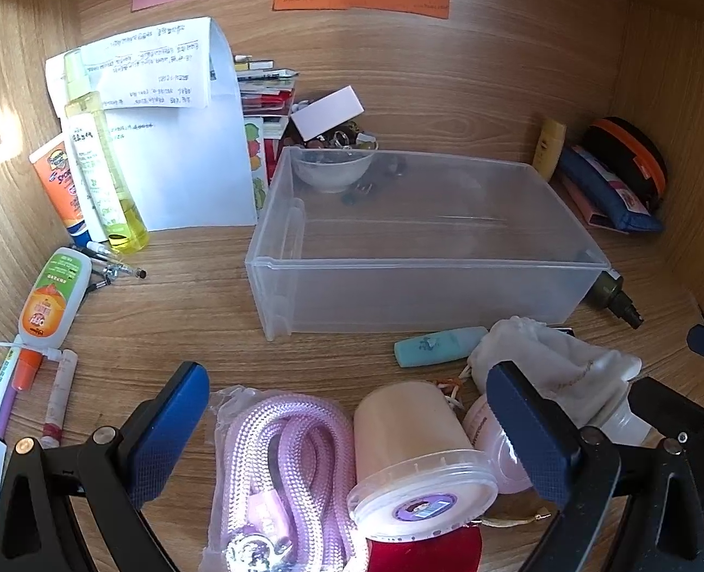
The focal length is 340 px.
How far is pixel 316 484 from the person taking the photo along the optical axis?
140 millimetres

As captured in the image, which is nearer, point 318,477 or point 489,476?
point 489,476

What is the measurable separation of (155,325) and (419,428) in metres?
0.22

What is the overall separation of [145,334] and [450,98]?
17.15 inches

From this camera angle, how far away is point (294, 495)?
0.432 ft

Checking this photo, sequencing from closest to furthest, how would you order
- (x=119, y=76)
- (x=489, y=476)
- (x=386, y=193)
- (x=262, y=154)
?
(x=489, y=476)
(x=119, y=76)
(x=262, y=154)
(x=386, y=193)

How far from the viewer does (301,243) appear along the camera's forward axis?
0.31m

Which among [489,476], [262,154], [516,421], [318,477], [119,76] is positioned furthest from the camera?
[262,154]

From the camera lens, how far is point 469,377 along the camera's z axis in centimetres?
21.7

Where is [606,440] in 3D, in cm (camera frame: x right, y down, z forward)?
(6.3, 3.9, 5.8)

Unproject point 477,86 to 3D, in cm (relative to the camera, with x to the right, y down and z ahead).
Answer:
(16.7, -26.2, 36.2)

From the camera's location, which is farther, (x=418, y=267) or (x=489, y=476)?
(x=418, y=267)

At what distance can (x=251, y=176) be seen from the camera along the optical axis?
30.6cm

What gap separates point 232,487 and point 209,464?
0.183 feet

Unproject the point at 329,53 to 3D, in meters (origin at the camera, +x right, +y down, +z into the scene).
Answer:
(-0.026, -0.271, 0.322)

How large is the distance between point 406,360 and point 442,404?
0.218 feet

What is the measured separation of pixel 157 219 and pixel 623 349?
0.48m

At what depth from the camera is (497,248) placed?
0.32 metres

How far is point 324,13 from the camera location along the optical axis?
284 mm

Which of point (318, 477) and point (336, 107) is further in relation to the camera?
point (336, 107)

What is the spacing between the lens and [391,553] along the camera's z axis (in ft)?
0.43

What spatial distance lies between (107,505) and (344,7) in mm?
431

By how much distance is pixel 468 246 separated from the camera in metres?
0.32
